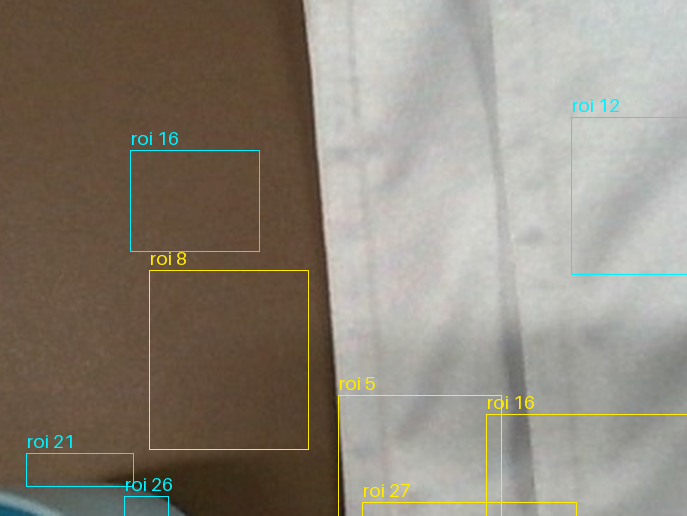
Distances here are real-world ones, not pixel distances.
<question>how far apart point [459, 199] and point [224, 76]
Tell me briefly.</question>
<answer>Close to 6.2cm.</answer>
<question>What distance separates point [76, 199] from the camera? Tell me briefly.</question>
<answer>Somewhere near 20.7cm.</answer>
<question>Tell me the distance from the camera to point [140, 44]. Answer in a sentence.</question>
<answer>It's roughly 21.2cm from the lens.</answer>
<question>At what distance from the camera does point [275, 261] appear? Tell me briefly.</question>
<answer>Around 20.7cm.</answer>
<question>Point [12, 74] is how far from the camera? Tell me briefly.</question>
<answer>21.0cm or so.</answer>
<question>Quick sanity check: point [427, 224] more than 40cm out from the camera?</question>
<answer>No</answer>
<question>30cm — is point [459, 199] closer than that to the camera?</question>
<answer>Yes</answer>
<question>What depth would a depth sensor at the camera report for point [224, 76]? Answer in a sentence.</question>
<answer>It's roughly 21.2cm from the lens.</answer>
